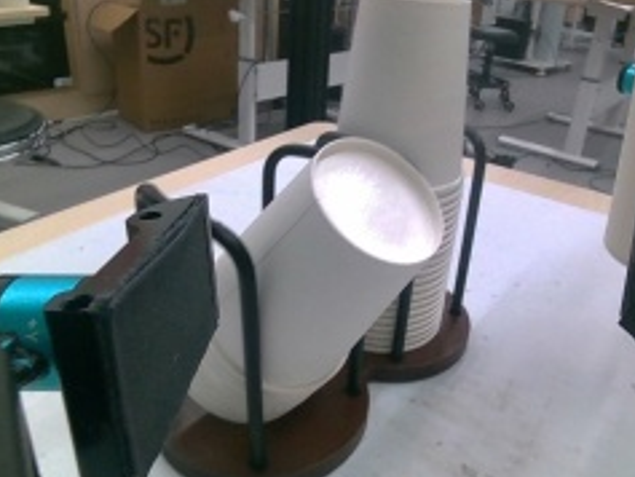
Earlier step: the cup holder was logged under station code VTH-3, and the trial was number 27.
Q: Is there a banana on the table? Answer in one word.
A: No
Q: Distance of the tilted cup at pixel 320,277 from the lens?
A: Approximately 0.20m.
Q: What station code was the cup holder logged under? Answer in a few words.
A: VTH-3
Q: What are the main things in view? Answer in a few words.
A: White cups, cup holder, table, gripper, cardboard box, office chair, cables
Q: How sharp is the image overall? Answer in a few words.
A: Slightly soft and grainy
